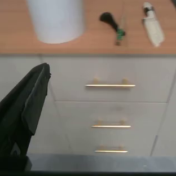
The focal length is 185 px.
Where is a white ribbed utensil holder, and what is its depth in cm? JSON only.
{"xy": [53, 5], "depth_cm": 41.7}
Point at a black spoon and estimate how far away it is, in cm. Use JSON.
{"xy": [109, 20], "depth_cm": 54.5}
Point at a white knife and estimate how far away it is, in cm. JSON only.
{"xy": [152, 24], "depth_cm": 53.0}
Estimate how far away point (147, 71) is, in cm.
52.5
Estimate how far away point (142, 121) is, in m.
0.706
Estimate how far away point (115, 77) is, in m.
0.548
